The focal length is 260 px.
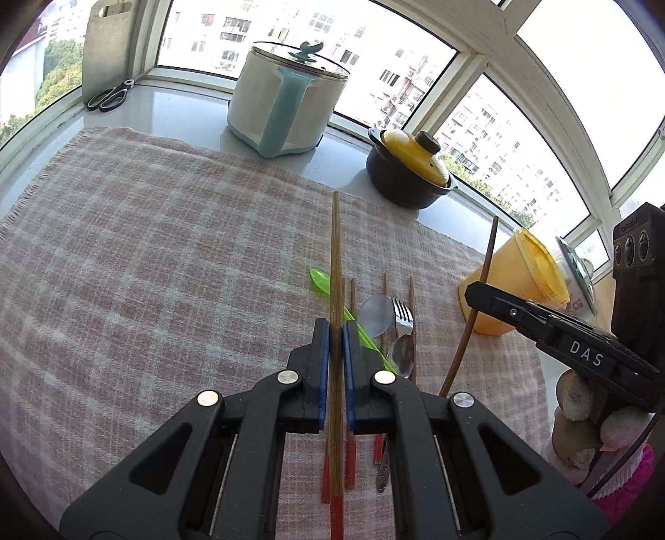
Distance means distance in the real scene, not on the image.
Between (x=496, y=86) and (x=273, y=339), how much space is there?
2.217ft

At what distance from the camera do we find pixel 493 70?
0.350 meters

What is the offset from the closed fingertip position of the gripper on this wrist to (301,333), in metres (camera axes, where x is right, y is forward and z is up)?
(-0.029, 0.100, -0.031)

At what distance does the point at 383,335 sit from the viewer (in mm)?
266

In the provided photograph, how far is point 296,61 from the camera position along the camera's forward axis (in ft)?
0.822

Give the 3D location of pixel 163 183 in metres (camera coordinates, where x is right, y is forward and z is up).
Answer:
(-0.203, 0.247, 0.094)

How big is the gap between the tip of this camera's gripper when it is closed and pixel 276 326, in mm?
108

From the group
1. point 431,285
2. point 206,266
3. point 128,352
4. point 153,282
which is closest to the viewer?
point 128,352

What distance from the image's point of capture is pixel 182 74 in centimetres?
38.6

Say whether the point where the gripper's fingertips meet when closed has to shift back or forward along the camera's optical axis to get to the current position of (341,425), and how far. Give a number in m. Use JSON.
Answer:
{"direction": "back", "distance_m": 0.022}

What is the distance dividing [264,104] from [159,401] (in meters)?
0.355

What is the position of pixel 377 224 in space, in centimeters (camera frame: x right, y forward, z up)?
(6.5, 37.2, 5.5)

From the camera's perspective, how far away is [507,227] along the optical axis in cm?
73.7

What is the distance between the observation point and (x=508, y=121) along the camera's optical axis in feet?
1.559

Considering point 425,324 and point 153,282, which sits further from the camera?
point 425,324

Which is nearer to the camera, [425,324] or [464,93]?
[425,324]

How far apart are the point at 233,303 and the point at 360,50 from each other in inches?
20.91

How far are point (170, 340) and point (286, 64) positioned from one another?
33.3 centimetres

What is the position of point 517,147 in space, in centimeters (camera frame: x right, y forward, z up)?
(51.8, 53.2, 32.6)

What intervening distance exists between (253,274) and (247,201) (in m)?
0.100

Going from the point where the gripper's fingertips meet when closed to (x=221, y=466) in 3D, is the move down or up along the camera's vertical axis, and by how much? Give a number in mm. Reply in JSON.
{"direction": "down", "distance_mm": 24}

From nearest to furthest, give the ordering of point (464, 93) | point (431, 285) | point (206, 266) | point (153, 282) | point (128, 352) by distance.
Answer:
point (128, 352) < point (153, 282) < point (206, 266) < point (431, 285) < point (464, 93)

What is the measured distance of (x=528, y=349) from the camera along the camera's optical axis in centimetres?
39.1

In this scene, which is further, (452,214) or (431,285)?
(452,214)

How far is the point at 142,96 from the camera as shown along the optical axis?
0.324m

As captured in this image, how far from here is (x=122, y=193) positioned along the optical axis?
0.213 metres

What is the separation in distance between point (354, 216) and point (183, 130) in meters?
0.306
